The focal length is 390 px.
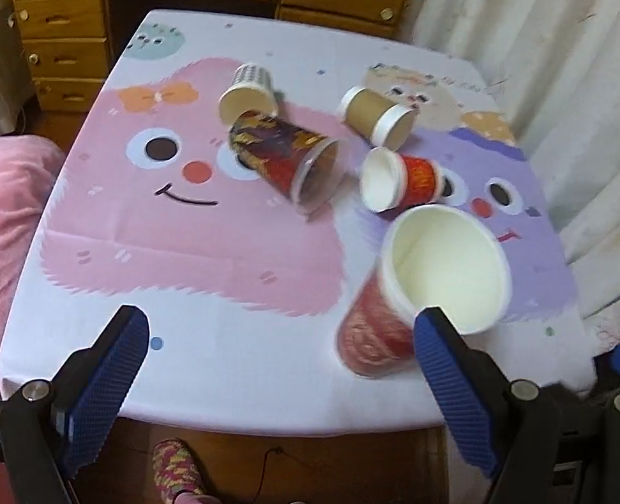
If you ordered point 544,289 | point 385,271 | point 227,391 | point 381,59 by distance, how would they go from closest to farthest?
point 385,271 → point 227,391 → point 544,289 → point 381,59

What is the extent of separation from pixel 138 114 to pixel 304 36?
0.435 metres

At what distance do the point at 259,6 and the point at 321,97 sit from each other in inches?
32.43

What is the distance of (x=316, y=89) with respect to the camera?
65.9 cm

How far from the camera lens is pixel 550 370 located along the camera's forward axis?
0.458m

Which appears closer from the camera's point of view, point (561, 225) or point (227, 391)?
point (227, 391)

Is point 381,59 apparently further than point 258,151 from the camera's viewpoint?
Yes

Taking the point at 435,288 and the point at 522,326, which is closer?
the point at 435,288

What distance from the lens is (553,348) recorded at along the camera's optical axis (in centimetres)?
47.7

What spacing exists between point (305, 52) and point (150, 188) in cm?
46.3

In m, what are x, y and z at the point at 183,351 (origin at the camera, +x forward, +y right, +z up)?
(0.378, -0.128, -0.104)

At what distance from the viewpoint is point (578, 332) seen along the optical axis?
1.646 ft

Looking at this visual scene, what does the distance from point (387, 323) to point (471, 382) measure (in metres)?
0.202

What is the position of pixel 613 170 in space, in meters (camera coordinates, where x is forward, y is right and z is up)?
(0.497, 0.510, 0.117)

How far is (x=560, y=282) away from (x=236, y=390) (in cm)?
51.7

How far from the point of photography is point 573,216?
60.4cm

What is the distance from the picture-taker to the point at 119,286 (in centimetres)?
39.6

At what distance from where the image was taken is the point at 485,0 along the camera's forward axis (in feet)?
2.495

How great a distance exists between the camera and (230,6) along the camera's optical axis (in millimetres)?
1178

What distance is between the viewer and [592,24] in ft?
1.577

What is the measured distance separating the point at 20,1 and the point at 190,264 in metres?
1.492

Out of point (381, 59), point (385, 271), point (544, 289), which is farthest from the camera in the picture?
point (381, 59)

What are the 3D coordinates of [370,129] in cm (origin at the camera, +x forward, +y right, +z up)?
(56.3, 9.3, 18.1)
